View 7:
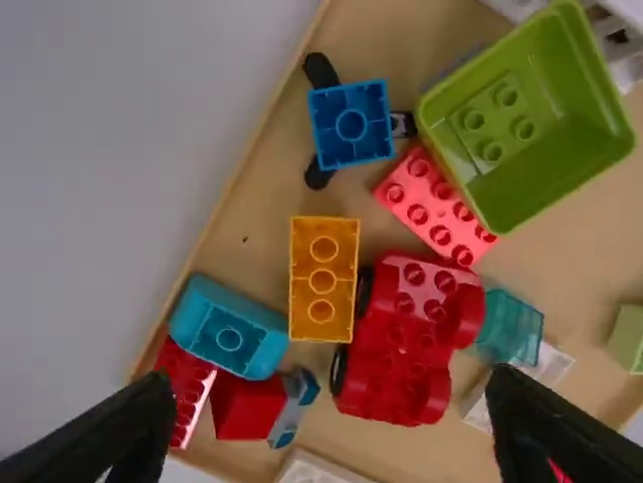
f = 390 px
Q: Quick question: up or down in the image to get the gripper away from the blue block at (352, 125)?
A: down
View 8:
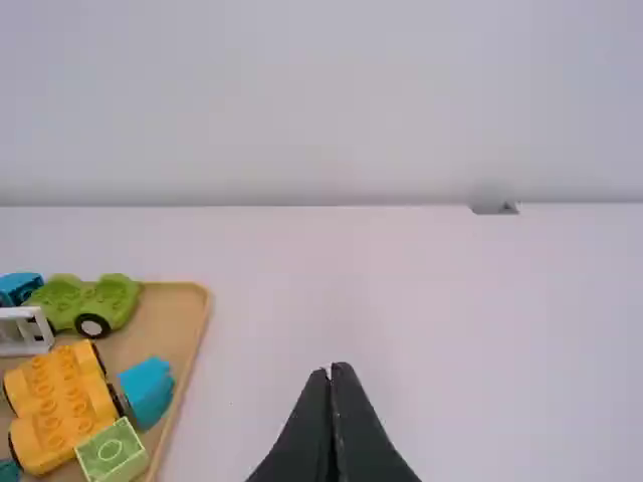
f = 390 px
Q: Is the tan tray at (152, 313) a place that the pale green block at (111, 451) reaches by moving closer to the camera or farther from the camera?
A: farther
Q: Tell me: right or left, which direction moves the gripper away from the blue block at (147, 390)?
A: right
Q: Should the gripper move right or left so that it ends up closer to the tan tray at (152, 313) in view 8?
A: left
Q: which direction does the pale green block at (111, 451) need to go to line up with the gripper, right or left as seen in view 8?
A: right
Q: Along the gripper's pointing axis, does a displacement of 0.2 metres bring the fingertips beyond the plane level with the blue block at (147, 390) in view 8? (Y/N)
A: Y
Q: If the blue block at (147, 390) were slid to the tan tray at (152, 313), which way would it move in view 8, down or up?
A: up
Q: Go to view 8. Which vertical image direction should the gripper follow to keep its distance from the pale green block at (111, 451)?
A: up
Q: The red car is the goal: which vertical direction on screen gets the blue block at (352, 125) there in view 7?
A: down
